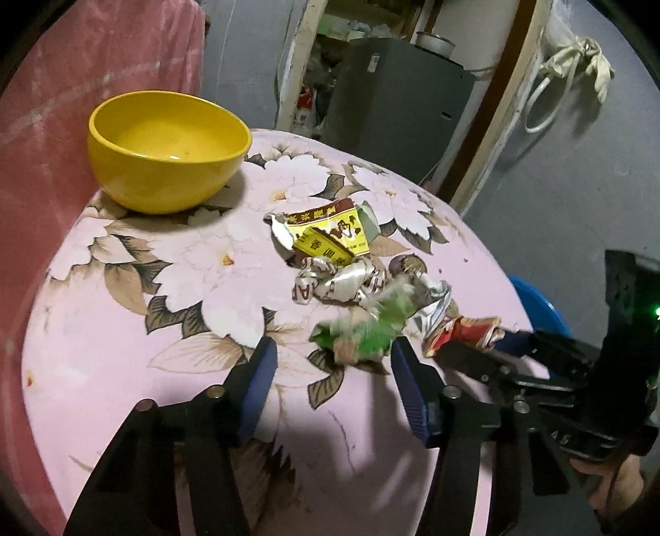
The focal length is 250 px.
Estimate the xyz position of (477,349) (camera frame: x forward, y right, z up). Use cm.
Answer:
(13.5, 9.1, -4.4)

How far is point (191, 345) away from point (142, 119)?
214mm

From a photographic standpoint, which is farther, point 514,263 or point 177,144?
point 514,263

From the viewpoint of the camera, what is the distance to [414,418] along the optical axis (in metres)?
0.075

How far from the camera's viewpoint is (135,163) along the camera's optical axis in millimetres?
99

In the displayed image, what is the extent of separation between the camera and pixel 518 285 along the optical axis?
43.4cm

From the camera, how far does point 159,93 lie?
0.478 ft

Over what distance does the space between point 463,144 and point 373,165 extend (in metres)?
0.775

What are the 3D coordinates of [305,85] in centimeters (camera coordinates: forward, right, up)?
(118.1, -15.6, 113.9)

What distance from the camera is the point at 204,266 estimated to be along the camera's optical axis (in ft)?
0.477

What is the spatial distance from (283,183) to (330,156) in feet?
0.264

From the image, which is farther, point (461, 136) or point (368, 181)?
point (461, 136)

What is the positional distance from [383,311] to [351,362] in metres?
0.035

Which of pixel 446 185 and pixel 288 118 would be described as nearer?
pixel 288 118

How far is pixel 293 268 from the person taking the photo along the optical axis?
178mm

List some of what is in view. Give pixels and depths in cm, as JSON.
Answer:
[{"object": "yellow printed packet", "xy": [329, 241], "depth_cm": 16.9}, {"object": "crumpled green wrapper", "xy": [363, 330], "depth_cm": 12.8}, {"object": "yellow bowl", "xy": [164, 149], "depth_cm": 18.3}, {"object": "white twisted wrapper", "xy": [342, 281], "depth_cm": 15.7}]

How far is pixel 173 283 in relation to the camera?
126 mm

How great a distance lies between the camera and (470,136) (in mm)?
760
